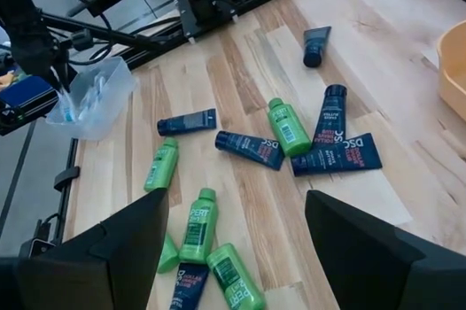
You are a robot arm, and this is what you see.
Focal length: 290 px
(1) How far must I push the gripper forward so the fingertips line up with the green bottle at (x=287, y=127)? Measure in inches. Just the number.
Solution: 11.4
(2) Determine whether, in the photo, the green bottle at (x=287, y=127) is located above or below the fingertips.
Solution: above
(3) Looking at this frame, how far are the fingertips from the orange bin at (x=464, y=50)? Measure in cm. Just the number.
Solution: 38.9
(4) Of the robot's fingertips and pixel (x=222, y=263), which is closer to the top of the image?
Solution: the robot's fingertips
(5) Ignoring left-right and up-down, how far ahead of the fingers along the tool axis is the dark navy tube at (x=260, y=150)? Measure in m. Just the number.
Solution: 0.288
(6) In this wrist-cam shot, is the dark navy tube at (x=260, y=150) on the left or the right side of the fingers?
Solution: right
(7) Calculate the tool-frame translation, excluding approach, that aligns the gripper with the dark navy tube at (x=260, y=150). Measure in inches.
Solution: 2.3 to the right, 3.4 down
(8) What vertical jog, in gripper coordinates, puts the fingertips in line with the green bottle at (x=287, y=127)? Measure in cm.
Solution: 5.3 down
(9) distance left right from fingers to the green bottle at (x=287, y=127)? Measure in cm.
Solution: 9.5 to the right
